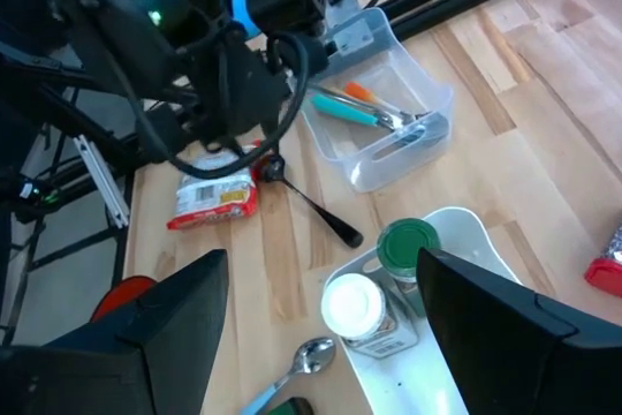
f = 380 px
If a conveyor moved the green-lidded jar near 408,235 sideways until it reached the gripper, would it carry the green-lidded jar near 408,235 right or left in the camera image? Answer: Left.
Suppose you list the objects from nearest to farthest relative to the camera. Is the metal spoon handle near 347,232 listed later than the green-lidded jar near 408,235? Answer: Yes.
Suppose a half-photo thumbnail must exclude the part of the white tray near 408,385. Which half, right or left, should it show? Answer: Left.
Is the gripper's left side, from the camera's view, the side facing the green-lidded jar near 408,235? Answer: No.
